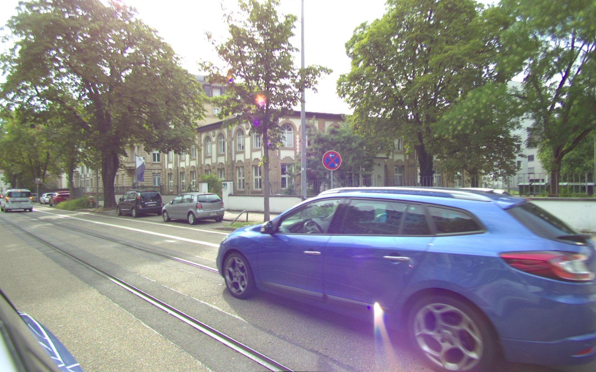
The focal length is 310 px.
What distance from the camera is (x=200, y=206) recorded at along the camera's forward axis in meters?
13.9

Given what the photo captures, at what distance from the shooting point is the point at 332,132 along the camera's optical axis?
2232 cm

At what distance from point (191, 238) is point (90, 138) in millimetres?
17619

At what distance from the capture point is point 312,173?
18892mm

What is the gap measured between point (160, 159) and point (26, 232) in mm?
38309

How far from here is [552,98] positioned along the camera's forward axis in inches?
568

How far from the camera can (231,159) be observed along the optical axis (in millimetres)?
29988

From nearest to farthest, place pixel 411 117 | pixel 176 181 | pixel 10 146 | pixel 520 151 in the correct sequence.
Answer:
pixel 520 151 → pixel 411 117 → pixel 176 181 → pixel 10 146

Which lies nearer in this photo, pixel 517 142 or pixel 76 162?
pixel 517 142

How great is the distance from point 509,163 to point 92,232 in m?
21.2

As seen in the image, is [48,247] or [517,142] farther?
[517,142]

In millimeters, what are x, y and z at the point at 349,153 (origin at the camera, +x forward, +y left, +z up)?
(20663, -3769, 2024)

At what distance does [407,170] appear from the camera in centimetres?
3122

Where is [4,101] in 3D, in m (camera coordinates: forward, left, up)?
(23.68, 22.10, 6.24)

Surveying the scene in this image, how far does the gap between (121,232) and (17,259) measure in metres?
4.57

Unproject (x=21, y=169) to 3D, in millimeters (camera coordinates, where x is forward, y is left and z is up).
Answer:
(49493, 43445, 2453)

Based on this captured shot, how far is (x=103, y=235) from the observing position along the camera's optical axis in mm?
10658

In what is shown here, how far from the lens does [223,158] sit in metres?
31.1

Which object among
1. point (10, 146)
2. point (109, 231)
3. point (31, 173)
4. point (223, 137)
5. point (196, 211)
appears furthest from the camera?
point (31, 173)

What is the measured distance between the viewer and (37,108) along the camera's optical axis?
1011 inches

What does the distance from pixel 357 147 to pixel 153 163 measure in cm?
3808

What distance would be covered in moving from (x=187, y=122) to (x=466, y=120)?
19.0 m

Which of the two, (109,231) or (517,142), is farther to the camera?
(517,142)
